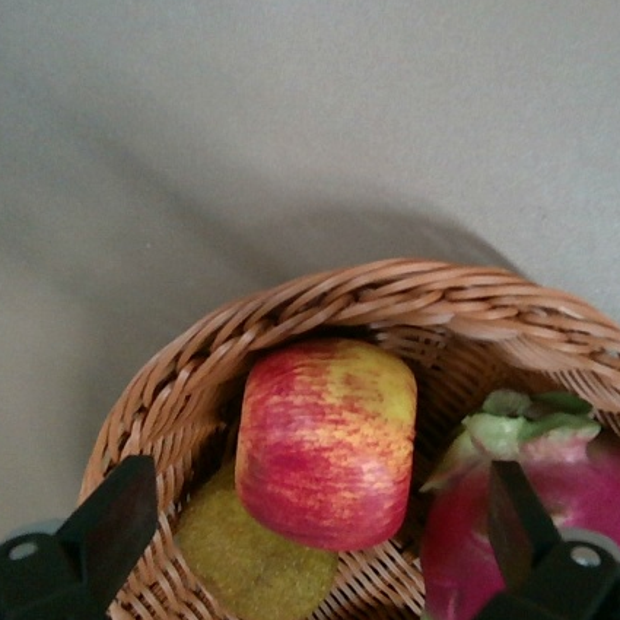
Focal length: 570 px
Input: Where in the image do you see an apple, and how far from the camera (in cm)? Answer 'null' if you can't see it.
Output: (x=326, y=439), 17 cm
